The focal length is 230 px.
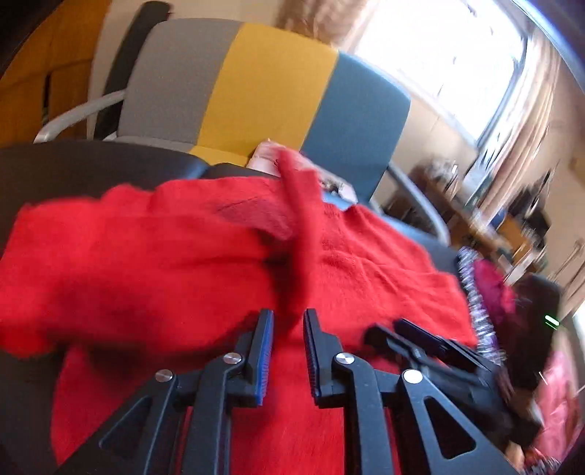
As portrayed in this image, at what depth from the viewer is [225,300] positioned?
0.143 metres

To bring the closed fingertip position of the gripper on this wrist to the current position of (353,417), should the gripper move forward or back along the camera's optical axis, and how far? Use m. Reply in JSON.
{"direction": "back", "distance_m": 0.079}

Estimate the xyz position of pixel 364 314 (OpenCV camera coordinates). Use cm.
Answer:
(6.6, 5.5, 18.4)

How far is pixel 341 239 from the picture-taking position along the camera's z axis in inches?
10.11

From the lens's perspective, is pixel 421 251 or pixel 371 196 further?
pixel 371 196

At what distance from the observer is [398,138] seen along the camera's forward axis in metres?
0.776

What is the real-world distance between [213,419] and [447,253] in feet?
1.873

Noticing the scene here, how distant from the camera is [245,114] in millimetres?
706

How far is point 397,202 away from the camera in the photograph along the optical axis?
4.463 feet

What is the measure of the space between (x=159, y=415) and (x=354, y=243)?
248 mm

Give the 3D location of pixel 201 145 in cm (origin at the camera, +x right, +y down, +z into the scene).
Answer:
(-35.0, -42.1, 76.0)

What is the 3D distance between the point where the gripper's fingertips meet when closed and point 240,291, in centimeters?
4.1

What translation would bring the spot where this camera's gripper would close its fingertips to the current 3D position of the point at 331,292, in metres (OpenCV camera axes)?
(0.037, 0.001, 0.062)

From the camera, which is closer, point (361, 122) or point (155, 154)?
point (155, 154)

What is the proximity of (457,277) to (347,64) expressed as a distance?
2.697ft

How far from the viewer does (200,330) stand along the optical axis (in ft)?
0.408

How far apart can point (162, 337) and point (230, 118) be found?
2.719 ft

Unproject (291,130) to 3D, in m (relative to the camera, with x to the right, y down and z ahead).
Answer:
(0.006, -0.461, 0.757)

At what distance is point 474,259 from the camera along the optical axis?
0.453 metres

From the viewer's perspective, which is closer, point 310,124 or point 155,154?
point 155,154

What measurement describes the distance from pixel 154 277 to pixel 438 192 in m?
1.338

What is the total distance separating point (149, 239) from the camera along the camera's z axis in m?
0.150

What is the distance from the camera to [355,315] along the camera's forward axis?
0.594ft

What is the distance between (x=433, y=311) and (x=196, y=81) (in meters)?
0.970

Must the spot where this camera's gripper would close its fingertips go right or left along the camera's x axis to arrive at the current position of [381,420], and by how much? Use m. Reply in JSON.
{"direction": "right", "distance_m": 0.027}

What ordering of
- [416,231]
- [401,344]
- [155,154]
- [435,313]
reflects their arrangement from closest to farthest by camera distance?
[401,344] < [435,313] < [155,154] < [416,231]

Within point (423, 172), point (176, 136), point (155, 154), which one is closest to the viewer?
point (155, 154)
